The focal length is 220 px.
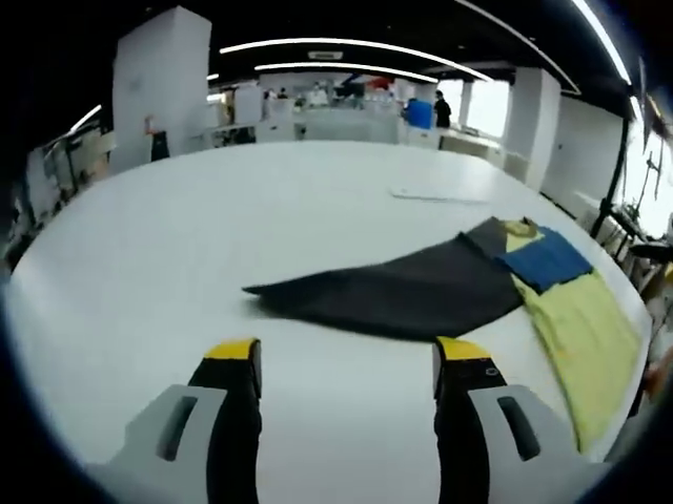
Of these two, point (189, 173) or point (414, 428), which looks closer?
point (414, 428)

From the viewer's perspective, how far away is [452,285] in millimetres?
229

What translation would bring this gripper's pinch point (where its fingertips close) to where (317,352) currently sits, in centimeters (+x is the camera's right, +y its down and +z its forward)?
(-2.0, 3.3, 3.7)

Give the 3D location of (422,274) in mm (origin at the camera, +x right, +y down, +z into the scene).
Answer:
(86, 32, 242)

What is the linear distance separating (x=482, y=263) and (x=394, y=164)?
45.3 cm

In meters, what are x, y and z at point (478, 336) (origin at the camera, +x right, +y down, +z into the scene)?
(0.127, 0.086, 0.173)

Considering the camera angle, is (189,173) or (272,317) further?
(189,173)

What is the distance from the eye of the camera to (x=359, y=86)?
5.08m

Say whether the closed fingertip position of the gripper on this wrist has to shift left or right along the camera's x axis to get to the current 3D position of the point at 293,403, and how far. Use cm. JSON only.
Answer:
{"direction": "left", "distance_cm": 3.4}

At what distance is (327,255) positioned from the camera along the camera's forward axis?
10.29 inches

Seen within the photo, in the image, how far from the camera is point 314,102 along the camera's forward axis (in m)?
4.78

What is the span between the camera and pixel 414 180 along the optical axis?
0.52m

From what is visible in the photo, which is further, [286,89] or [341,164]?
[286,89]

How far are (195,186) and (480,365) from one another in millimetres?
601

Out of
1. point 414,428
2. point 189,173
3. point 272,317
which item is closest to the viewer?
point 414,428

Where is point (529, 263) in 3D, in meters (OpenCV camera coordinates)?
(0.283, 0.025, 0.259)

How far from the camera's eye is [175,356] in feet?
0.43

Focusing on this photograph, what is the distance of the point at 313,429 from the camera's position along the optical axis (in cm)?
10.9

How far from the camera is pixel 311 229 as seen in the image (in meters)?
0.31

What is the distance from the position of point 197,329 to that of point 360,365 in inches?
5.82

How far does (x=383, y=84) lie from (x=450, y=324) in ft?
22.45

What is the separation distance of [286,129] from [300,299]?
7.201ft

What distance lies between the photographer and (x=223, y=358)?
79mm

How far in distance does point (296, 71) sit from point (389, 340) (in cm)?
683.4

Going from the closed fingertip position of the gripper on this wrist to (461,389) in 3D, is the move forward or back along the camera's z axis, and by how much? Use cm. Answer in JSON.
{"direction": "back", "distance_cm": 6.5}

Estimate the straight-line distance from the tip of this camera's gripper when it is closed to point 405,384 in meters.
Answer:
0.07

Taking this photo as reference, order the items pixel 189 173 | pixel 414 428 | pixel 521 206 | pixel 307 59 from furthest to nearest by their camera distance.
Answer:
pixel 307 59
pixel 189 173
pixel 521 206
pixel 414 428
